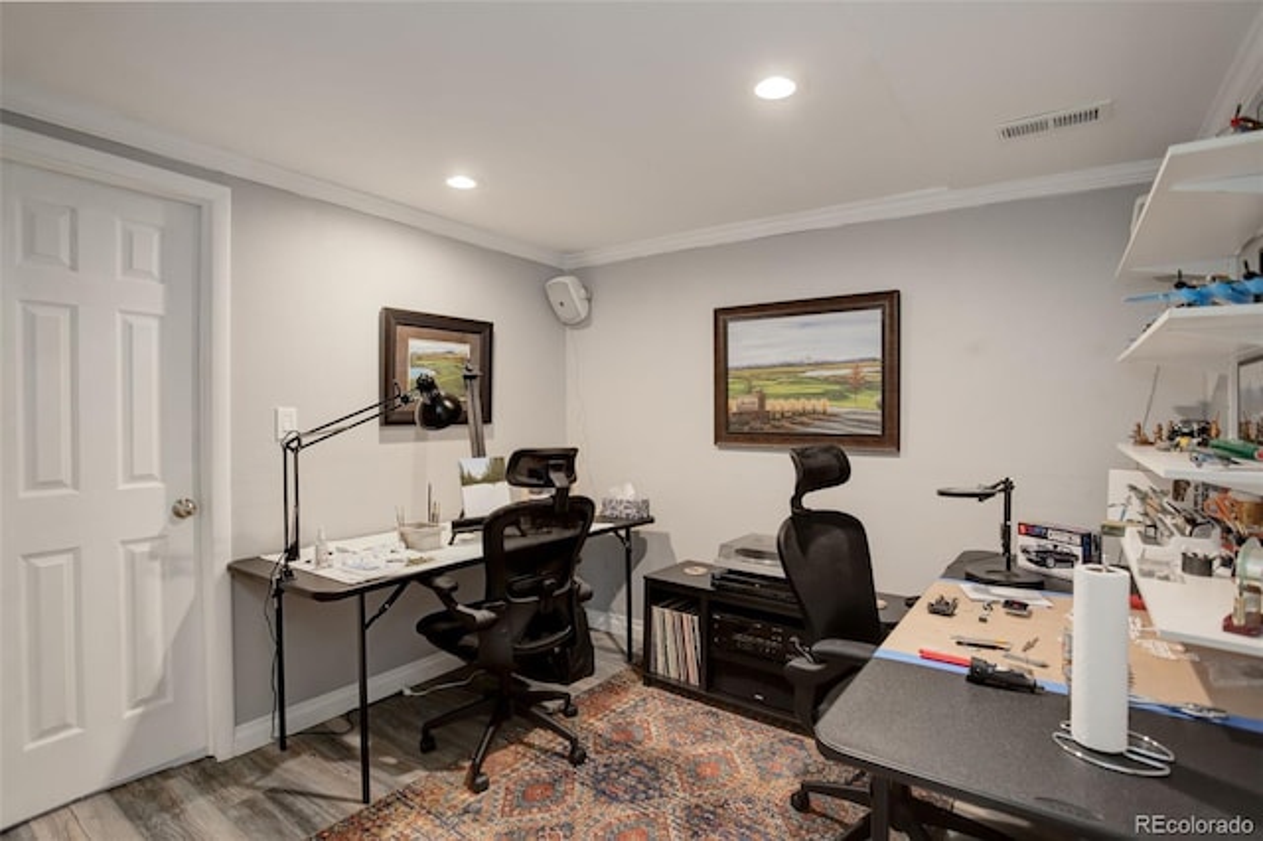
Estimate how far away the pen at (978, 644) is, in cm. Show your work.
Edges: (952, 640), (1011, 647)
Real span parallel to the image plane ≈ 15.5 cm
Span in the image = sqrt((1011 - 952)^2 + (647 - 640)^2) = 59 px
Focal length ≈ 640 px
Depth = focal length * real span / span in the image = 640 * 15.5 / 59 = 168.1 cm
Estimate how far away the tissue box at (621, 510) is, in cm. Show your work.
Edges: (599, 508), (650, 510)
Real span parallel to the image plane ≈ 28.6 cm
Span in the image = sqrt((650 - 599)^2 + (510 - 508)^2) = 51 px
Depth = focal length * real span / span in the image = 640 * 28.6 / 51 = 358.9 cm
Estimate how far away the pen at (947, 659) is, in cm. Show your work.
Edges: (918, 652), (970, 663)
Real span parallel to the image plane ≈ 13.2 cm
Span in the image = sqrt((970 - 918)^2 + (663 - 652)^2) = 53 px
Depth = focal length * real span / span in the image = 640 * 13.2 / 53 = 159.4 cm
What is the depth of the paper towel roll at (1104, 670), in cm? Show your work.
Edges: (1100, 565), (1099, 752)
Real span parallel to the image plane ≈ 33.1 cm
Span in the image = sqrt((1100 - 1099)^2 + (752 - 565)^2) = 187 px
Depth = focal length * real span / span in the image = 640 * 33.1 / 187 = 113.3 cm
